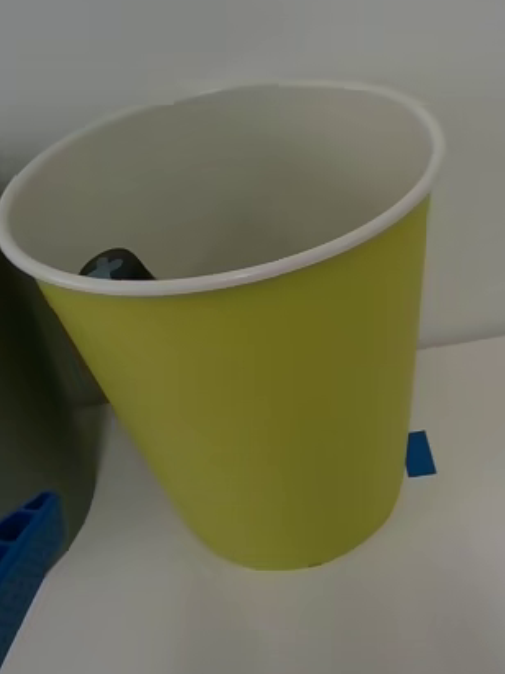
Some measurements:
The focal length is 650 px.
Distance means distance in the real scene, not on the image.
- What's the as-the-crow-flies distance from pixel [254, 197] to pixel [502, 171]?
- 17.0 centimeters
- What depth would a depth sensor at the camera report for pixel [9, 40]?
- Estimated at 36.0 centimeters.
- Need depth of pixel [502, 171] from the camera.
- Maybe 42.2 centimeters.
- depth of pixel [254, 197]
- The depth is 40.4 centimeters.
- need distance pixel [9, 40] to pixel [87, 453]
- About 28.3 centimeters, straight-line.
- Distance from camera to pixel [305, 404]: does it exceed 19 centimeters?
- Yes
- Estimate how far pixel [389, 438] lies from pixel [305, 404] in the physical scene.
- Around 8.7 centimeters.
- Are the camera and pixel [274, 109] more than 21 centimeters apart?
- Yes
